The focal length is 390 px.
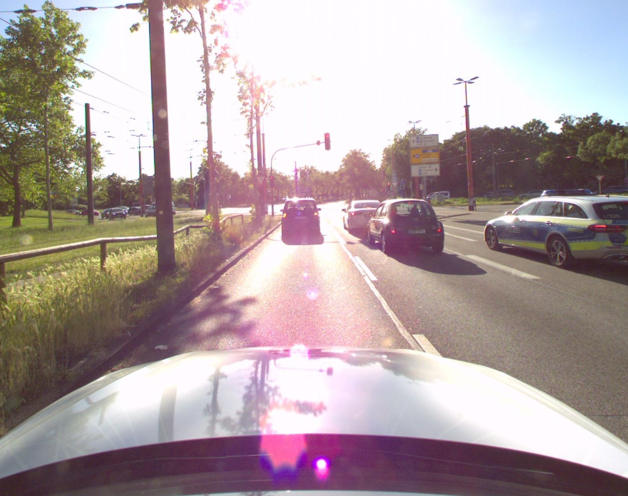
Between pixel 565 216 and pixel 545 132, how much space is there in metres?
77.8

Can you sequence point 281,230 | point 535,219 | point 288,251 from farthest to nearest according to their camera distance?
point 281,230
point 288,251
point 535,219

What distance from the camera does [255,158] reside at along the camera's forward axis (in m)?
20.7

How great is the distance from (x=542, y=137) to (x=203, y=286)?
81.1m

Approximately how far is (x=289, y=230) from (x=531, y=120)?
77.8 metres

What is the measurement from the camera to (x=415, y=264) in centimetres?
917

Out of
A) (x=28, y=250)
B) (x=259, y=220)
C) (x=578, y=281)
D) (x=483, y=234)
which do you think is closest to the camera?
(x=28, y=250)

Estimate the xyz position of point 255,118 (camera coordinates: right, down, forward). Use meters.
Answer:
(-3.28, -7.05, 20.77)

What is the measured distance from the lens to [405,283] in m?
7.16

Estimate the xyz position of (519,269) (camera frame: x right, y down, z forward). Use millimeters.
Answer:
(4248, 401, 8441)

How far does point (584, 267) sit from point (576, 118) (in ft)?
262

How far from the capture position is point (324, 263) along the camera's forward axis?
9380 millimetres

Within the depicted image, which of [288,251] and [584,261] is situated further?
[288,251]

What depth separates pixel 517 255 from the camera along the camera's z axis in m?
10.3

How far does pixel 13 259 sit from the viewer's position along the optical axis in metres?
4.85

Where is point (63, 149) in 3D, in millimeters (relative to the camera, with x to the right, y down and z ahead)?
(-20812, -8012, 30536)

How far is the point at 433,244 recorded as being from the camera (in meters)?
10.9

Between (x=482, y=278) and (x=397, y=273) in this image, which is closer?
(x=482, y=278)

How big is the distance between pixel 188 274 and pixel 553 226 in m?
7.65

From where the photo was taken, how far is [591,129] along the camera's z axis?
234ft

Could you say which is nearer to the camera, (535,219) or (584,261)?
(584,261)

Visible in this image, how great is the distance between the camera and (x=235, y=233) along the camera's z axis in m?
13.9

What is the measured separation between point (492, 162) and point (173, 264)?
73357 mm
